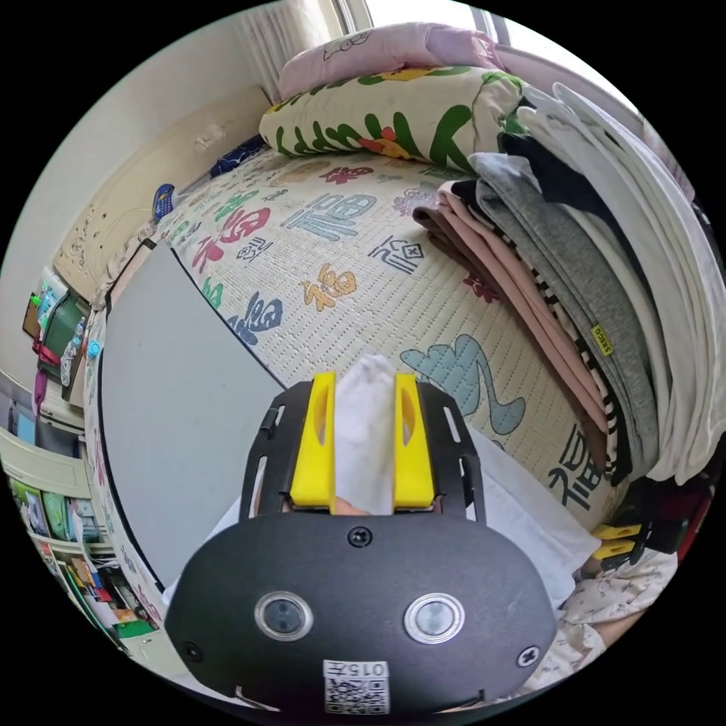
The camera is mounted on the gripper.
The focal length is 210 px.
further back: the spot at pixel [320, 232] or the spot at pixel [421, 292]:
The spot at pixel [320, 232].
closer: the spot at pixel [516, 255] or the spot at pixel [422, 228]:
The spot at pixel [516, 255].
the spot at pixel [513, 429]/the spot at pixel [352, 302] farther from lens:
The spot at pixel [352, 302].
